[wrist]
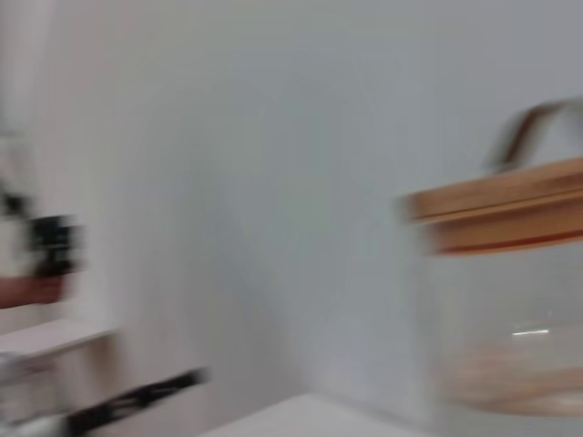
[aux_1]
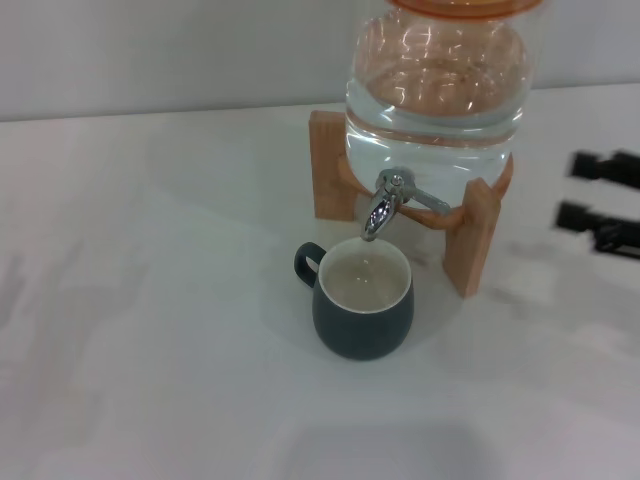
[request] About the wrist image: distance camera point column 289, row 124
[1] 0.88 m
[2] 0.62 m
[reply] [1]
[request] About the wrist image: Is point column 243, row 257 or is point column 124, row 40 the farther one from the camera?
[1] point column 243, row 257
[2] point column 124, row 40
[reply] [2]
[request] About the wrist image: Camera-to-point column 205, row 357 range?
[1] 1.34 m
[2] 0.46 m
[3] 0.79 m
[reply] [1]
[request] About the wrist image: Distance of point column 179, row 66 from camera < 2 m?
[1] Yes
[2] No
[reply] [1]
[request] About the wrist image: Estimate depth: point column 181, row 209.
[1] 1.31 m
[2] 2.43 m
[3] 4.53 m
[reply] [1]
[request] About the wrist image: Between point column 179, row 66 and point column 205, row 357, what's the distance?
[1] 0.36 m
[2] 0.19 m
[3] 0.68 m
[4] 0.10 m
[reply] [3]
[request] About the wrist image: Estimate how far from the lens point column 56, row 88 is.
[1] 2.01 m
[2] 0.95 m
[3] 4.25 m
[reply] [1]
